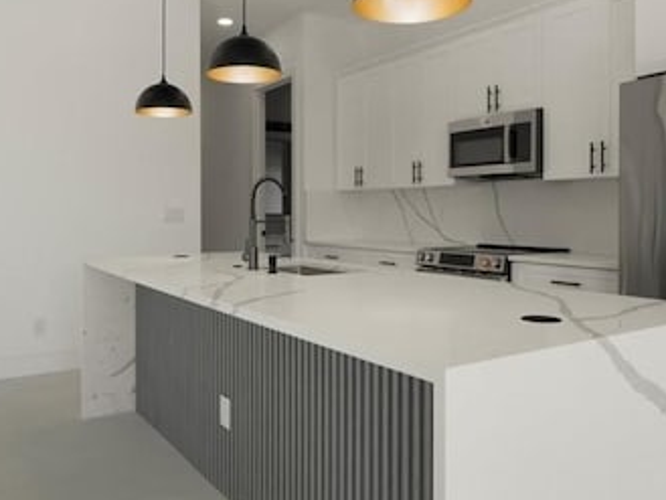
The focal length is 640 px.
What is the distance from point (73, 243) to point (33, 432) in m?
1.68

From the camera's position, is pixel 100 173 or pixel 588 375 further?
pixel 100 173

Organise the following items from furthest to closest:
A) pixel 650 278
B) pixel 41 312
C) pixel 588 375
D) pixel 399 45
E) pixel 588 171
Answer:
pixel 399 45, pixel 41 312, pixel 588 171, pixel 650 278, pixel 588 375

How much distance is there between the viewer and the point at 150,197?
4899mm

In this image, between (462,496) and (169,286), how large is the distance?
1409 millimetres

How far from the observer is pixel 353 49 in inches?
229

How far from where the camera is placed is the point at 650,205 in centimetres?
278

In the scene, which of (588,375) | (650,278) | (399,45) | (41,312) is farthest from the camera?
(399,45)

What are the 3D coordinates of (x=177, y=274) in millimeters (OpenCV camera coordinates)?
(-653, 99, 2639)

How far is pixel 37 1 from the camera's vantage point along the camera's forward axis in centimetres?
434

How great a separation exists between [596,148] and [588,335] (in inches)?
95.2

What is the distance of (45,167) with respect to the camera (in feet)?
14.5

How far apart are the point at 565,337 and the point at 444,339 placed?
26 cm

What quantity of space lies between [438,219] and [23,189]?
307 centimetres

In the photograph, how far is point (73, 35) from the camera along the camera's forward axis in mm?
4488

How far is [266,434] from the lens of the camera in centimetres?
229

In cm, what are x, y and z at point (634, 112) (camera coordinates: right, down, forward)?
(133, -61, 283)

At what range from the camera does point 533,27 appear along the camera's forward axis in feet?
12.6

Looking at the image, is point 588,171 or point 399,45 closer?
point 588,171

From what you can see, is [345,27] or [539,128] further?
[345,27]

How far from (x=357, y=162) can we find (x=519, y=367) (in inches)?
168

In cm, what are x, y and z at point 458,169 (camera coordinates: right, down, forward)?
(84, -55, 430)

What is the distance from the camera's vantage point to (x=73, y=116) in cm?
452
